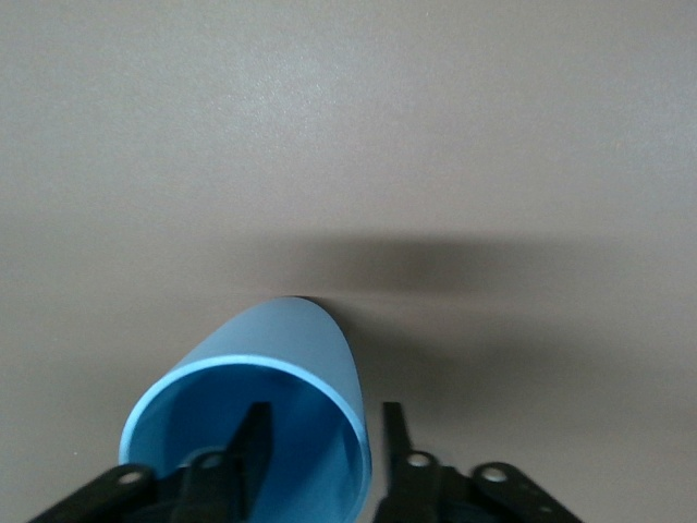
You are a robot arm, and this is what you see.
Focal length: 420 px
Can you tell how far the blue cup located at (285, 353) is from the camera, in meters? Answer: 0.139m
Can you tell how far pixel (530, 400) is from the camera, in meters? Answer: 0.243m
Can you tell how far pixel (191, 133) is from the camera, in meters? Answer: 0.208m
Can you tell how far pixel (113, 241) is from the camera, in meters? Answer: 0.220m
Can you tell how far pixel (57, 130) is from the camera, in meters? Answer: 0.207m
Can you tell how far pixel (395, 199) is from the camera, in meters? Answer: 0.216m
